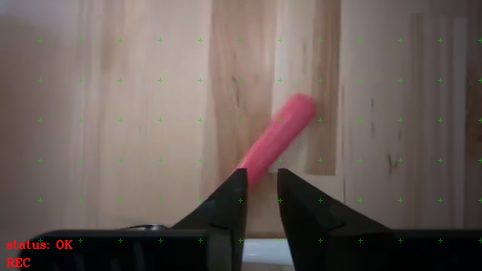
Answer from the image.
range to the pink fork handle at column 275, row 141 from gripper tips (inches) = 1.7
